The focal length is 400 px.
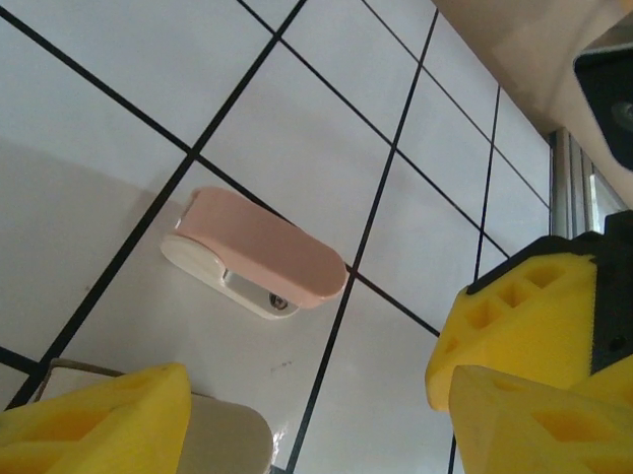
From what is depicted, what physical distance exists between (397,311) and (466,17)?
14.27 inches

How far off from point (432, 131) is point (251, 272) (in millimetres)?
215

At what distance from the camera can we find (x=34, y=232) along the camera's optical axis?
133 millimetres

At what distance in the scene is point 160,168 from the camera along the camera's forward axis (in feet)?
0.542

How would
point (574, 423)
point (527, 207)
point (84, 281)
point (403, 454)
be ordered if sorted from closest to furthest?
point (574, 423) < point (84, 281) < point (403, 454) < point (527, 207)

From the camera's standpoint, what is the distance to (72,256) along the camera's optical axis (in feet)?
0.451

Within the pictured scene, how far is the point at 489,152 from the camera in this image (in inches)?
13.82

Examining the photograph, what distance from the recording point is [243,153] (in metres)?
0.193

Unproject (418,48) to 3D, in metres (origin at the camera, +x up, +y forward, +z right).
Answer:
(0.154, 0.325, 0.083)

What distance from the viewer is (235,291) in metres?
0.161

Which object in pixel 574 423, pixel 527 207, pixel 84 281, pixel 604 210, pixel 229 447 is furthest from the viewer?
pixel 604 210

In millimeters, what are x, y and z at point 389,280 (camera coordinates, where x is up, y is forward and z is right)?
(-25, 230, 42)

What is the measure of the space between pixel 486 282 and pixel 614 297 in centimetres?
3.8

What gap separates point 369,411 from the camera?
0.643ft

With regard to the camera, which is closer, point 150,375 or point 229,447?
point 150,375

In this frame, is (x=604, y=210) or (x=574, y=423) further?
(x=604, y=210)

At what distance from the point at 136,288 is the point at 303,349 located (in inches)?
3.04

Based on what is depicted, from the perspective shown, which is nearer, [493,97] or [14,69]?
[14,69]

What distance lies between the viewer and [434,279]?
25.5 centimetres

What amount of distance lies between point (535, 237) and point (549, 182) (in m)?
0.092

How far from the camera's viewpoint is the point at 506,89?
480 millimetres

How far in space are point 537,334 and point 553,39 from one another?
1.402 ft

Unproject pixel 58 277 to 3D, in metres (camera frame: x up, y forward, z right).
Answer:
(-0.014, 0.133, -0.087)
